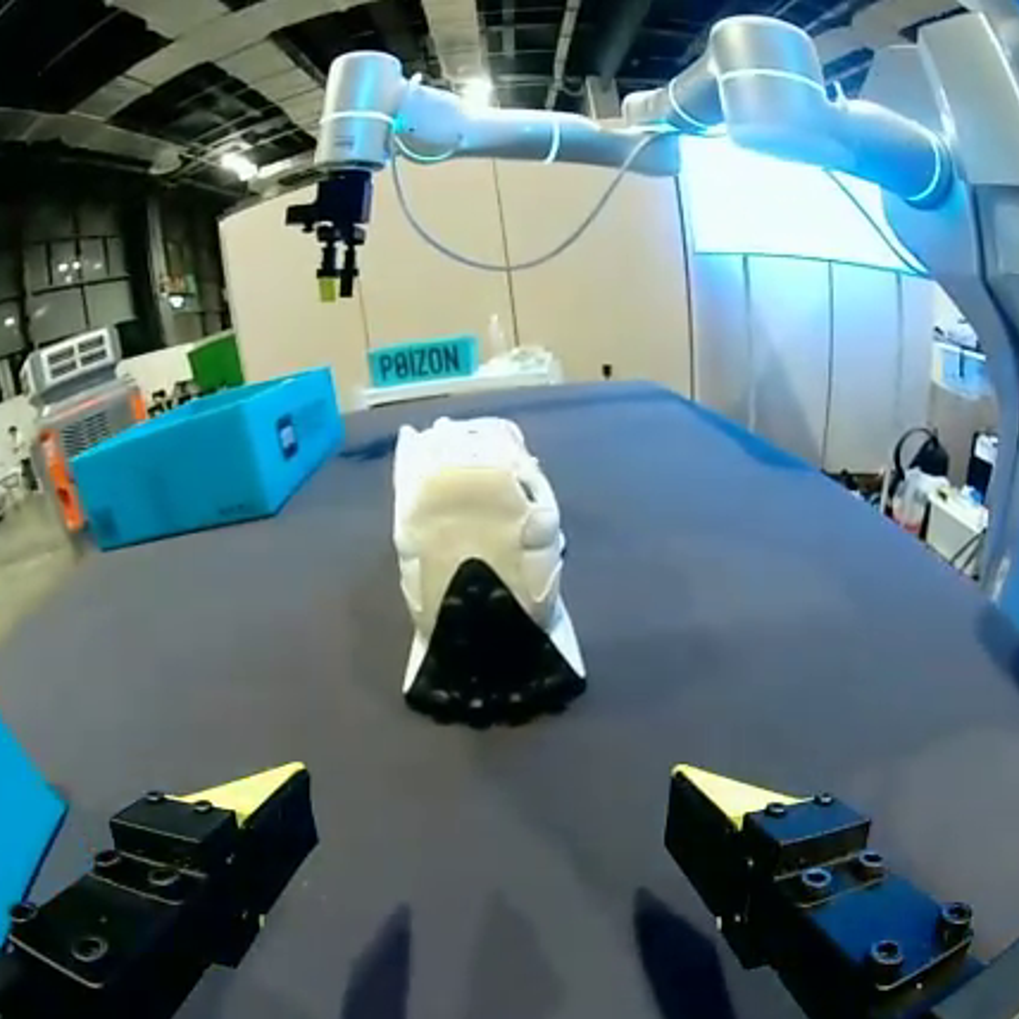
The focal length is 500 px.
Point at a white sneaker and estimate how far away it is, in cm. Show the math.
Location: (494, 655)
Endpoints: (400, 575), (560, 565)
Apparent span = sqrt((560 - 400)^2 + (575 - 565)^2) = 160 px
True span ≈ 7.3 cm
Distance from the camera = focal length * true span / apparent span = 500 * 7.3 / 160 = 22.8 cm
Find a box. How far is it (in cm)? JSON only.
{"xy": [224, 458], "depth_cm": 50.2}
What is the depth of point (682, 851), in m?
0.10
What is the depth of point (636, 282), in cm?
188.6
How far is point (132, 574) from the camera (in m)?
0.46
